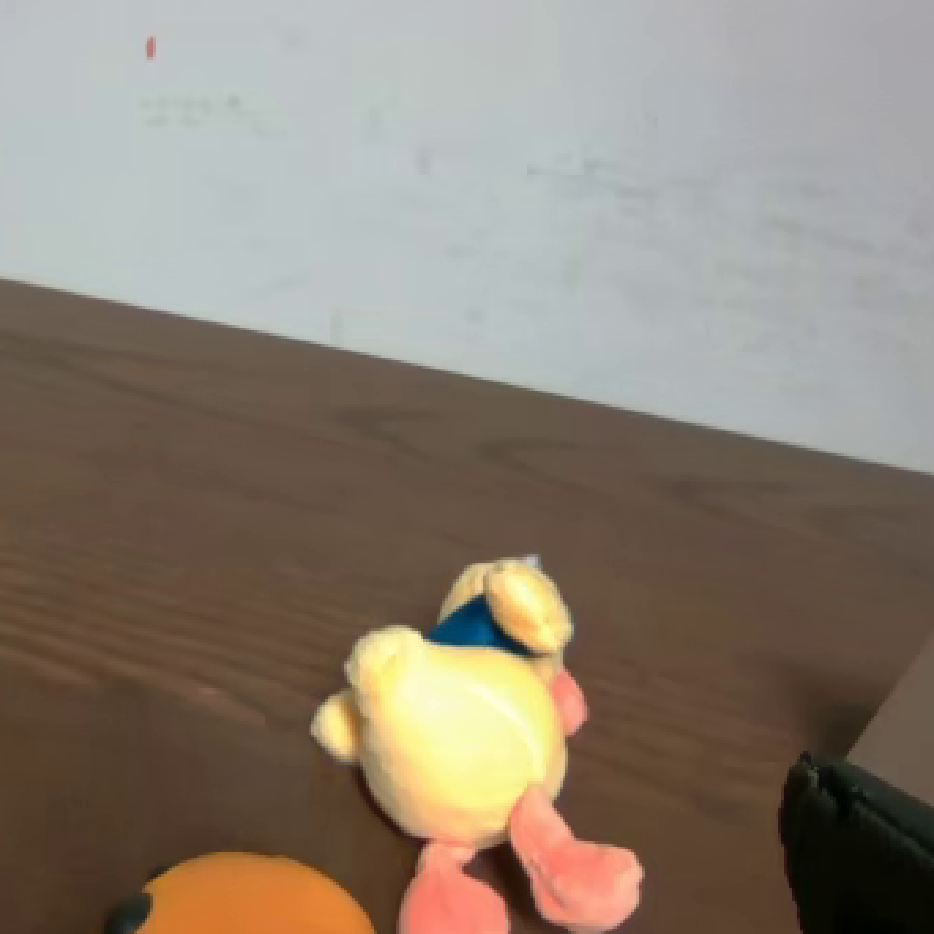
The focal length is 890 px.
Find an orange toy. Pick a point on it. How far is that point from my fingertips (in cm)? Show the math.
Where the fingertips would meet: at (351, 806), depth ≈ 9.5 cm
Orange toy: at (238, 918), depth ≈ 19.2 cm
Forward = object depth − fingertip depth = 19.2 − 9.5 = 9.7 cm
Right of the fingertips ≈ -2.5 cm
Down from the fingertips ≈ 5.9 cm
Straight-line distance = √(forward² + right² + down²) = √(9.7² + (-2.5)² + 5.9²) = 11.6 cm
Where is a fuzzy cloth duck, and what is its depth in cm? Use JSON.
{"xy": [451, 722], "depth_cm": 26.0}
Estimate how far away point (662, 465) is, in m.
0.56
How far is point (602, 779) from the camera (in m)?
0.33
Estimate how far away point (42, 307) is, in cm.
58.6
